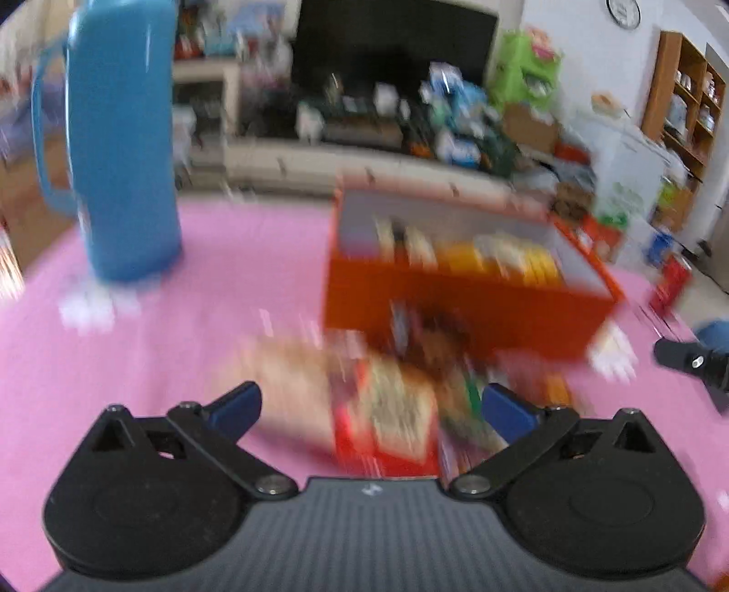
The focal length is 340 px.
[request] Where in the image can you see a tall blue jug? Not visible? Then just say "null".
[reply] column 121, row 137
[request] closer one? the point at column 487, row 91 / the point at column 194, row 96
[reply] The point at column 194, row 96
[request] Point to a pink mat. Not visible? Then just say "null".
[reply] column 182, row 328
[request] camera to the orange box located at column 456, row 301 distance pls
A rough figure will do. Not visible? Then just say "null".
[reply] Around 260 millimetres
